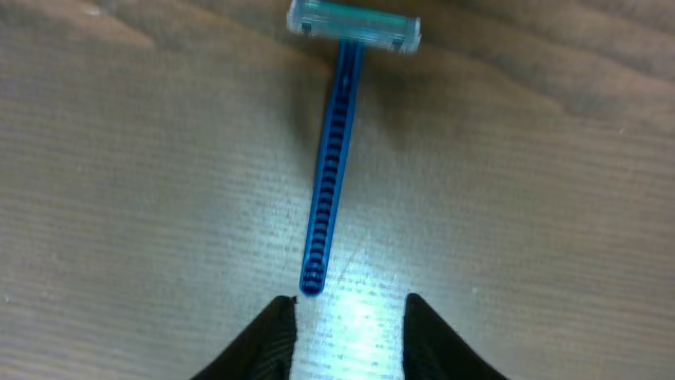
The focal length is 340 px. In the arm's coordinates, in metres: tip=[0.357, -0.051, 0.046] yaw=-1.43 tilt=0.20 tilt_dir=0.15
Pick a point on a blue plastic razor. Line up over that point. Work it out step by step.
Blue plastic razor: pixel (364, 27)
Going straight down, the gripper lands at: (338, 234)
Error right in the image ~ 0.007 m
Error up in the image ~ 0.080 m
Image right, in the arm's axes = (cos(yaw), sin(yaw)) = (cos(-1.43), sin(-1.43)) = (0.140, -0.990)
Image up, in the arm's axes = (-sin(yaw), cos(yaw)) = (0.990, 0.140)
Move = error right * image right + error up * image up = 0.007 * (0.140, -0.990) + 0.080 * (0.990, 0.140) = (0.080, 0.004) m
Goal = tip + move = (0.357, -0.051) + (0.080, 0.004) = (0.437, -0.047) m
Distance to move = sqrt(0.080**2 + 0.004**2) = 0.080 m
Lined up already (within 0.02 m)? 0.080 >= 0.02, so no
